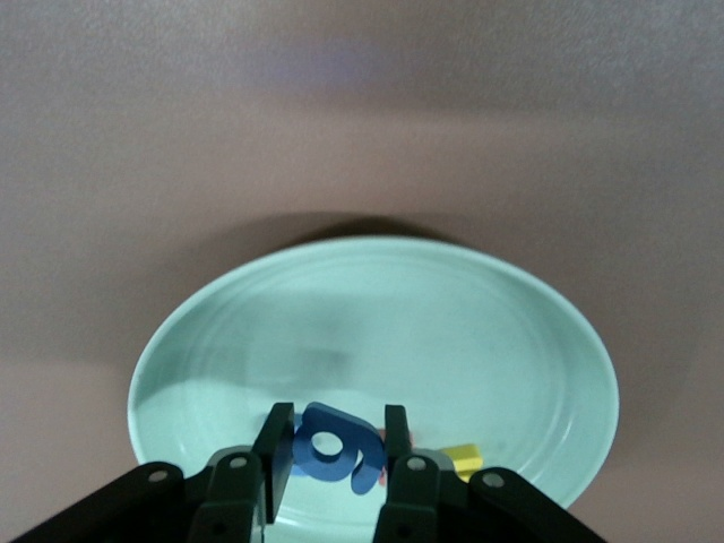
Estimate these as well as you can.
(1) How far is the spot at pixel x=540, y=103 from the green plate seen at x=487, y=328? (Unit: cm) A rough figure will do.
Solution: It comes to 9 cm.
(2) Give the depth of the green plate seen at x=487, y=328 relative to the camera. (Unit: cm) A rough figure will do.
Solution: 18 cm from the camera.
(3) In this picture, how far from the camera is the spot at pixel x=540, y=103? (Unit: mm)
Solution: About 142 mm from the camera.
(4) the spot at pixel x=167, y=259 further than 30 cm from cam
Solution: no
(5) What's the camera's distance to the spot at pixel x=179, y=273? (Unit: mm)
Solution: Its depth is about 171 mm.
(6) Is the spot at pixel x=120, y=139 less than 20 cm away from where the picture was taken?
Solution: yes
